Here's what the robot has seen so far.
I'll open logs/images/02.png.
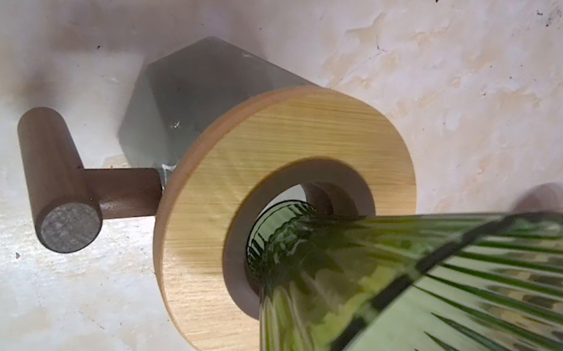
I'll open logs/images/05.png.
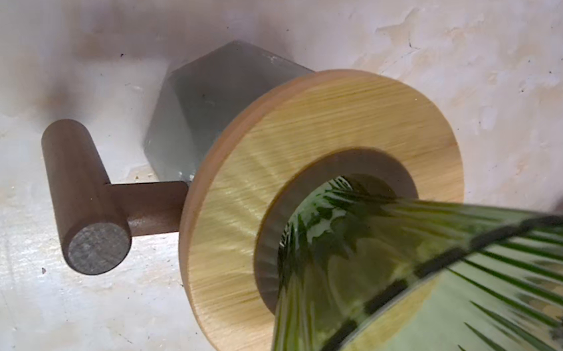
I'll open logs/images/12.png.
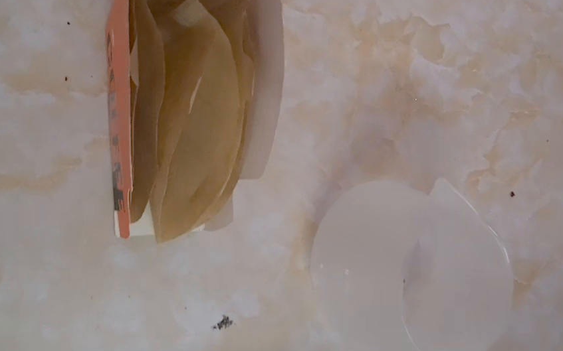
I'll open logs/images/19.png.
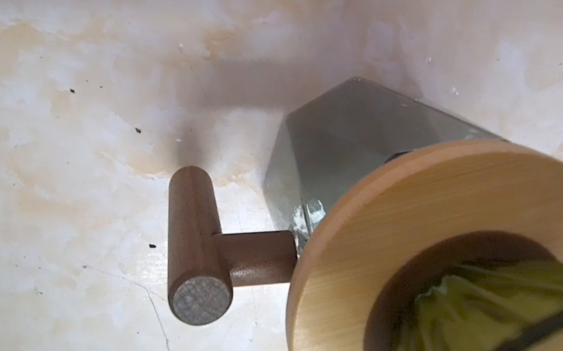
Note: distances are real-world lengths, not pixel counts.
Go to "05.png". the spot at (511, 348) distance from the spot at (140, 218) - 116 millimeters
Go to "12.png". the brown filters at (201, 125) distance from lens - 181 millimeters
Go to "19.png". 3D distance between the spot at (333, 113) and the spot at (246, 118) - 41 millimeters
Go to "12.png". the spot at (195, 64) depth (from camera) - 170 millimeters
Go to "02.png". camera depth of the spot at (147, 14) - 208 millimeters
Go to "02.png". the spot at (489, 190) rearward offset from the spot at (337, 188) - 216 millimeters
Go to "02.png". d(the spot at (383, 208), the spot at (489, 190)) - 240 millimeters
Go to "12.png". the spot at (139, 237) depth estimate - 258 millimeters
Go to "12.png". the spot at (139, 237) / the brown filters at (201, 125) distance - 106 millimeters
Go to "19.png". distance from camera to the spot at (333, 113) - 214 millimeters
